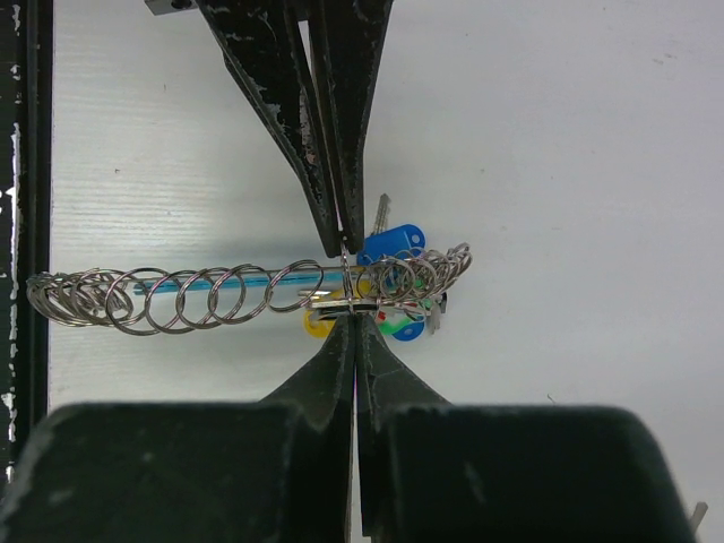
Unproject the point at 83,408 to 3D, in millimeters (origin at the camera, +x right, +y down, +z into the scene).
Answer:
(-21, 10, 34)

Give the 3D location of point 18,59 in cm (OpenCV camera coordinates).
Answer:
(-18.7, -11.7, 23.9)

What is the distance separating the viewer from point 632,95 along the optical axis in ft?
1.162

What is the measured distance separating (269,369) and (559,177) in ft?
0.812

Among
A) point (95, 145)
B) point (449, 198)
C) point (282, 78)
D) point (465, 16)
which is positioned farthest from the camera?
point (465, 16)

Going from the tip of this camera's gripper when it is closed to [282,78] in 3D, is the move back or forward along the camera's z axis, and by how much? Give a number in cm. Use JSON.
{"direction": "back", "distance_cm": 5.0}

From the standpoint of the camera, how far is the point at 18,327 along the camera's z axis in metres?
0.225

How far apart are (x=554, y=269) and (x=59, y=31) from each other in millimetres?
345

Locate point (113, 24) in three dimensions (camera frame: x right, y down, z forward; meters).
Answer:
(-0.146, -0.146, 0.256)

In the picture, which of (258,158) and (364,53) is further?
(258,158)

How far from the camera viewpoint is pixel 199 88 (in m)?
0.265

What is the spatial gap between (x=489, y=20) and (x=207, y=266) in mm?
270

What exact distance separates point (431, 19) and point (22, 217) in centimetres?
28.7

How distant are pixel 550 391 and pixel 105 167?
0.315 m

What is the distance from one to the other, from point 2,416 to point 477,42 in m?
0.373

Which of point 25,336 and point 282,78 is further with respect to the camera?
point 25,336

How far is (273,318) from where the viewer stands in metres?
0.262

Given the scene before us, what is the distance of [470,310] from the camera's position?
0.295 m

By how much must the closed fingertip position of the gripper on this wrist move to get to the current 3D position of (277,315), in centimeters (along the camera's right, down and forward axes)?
(-4.8, 0.8, 11.3)

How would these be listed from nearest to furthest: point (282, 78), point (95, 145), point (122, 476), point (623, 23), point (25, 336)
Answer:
point (122, 476) < point (282, 78) < point (25, 336) < point (95, 145) < point (623, 23)

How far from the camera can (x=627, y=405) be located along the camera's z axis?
320 millimetres

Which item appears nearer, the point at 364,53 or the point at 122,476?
the point at 122,476

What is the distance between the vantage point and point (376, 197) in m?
0.287

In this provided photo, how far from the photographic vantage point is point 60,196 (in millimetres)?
239

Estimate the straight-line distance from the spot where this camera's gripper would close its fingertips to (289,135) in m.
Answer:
0.067

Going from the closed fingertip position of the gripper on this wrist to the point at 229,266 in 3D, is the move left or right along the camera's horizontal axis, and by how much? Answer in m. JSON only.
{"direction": "left", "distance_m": 0.076}

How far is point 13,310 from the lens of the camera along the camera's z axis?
0.738ft
